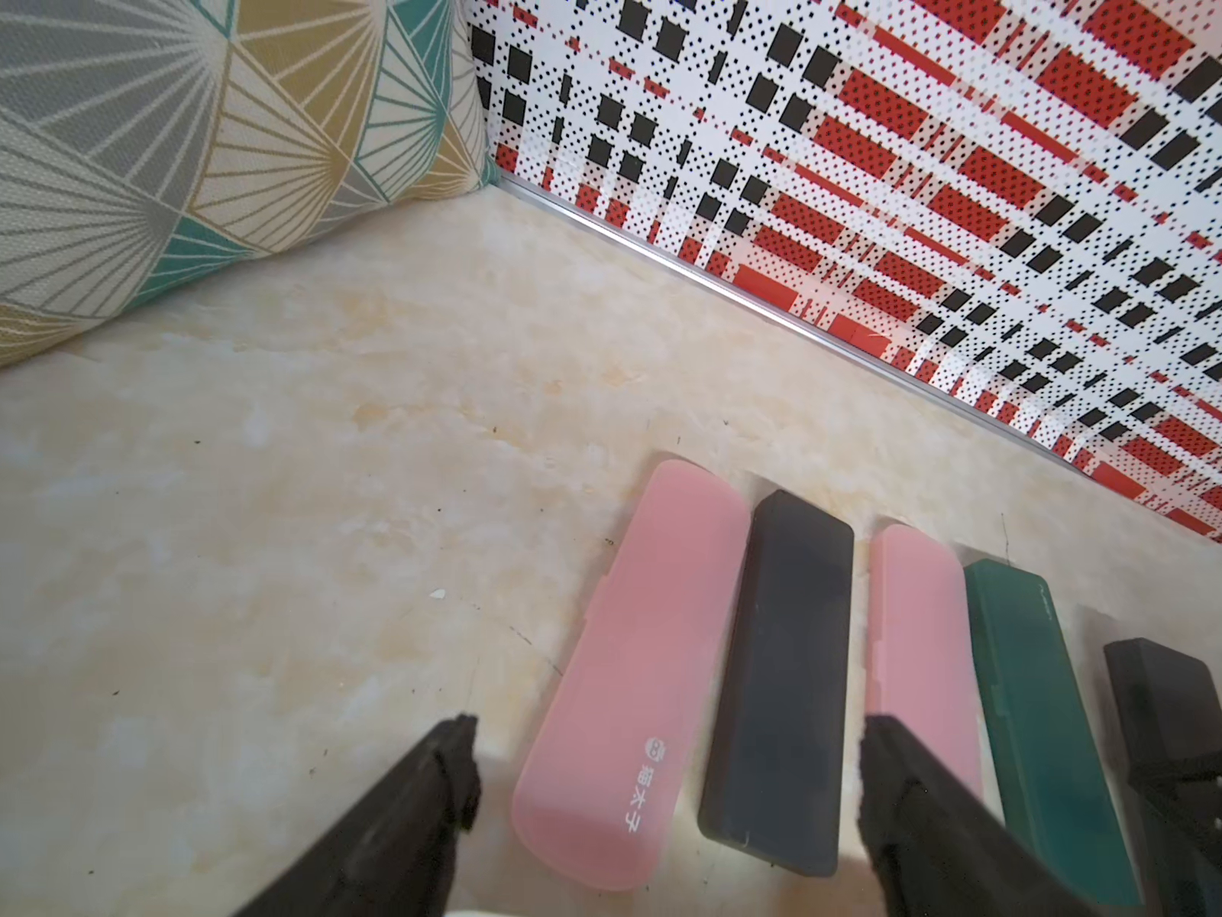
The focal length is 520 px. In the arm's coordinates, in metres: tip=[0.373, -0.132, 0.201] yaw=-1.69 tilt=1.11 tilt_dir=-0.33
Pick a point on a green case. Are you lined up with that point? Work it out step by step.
Green case: pixel (1061, 819)
Going straight down, the gripper lands at: (512, 795)
Offset right in the image ≈ 0.330 m
Offset up in the image ≈ -0.011 m
Image right, in the arm's axes = (cos(yaw), sin(yaw)) = (cos(-1.69), sin(-1.69)) = (-0.119, -0.993)
Image up, in the arm's axes = (-sin(yaw), cos(yaw)) = (0.993, -0.119)
Move = offset right × image right + offset up × image up = 0.330 × (-0.119, -0.993) + (-0.011) × (0.993, -0.119) = (-0.050, -0.326) m
Goal = tip + move = (0.373, -0.132) + (-0.050, -0.326) = (0.323, -0.458) m
Length of the move = √((-0.050)² + (-0.326)²) = 0.330 m
Lined up (within 0.02 m)? 0.330 ≥ 0.02, so no
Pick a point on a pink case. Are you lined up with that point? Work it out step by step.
Pink case: pixel (603, 772)
Going straight down, the gripper lands at: (512, 795)
Offset right in the image ≈ 0.042 m
Offset up in the image ≈ 0.009 m
Image right, in the arm's axes = (cos(yaw), sin(yaw)) = (cos(-1.69), sin(-1.69)) = (-0.119, -0.993)
Image up, in the arm's axes = (-sin(yaw), cos(yaw)) = (0.993, -0.119)
Move = offset right × image right + offset up × image up = 0.042 × (-0.119, -0.993) + 0.009 × (0.993, -0.119) = (0.004, -0.043) m
Goal = tip + move = (0.373, -0.132) + (0.004, -0.043) = (0.377, -0.175) m
Length of the move = √(0.004² + (-0.043)²) = 0.043 m
Lined up (within 0.02 m)? 0.043 ≥ 0.02, so no
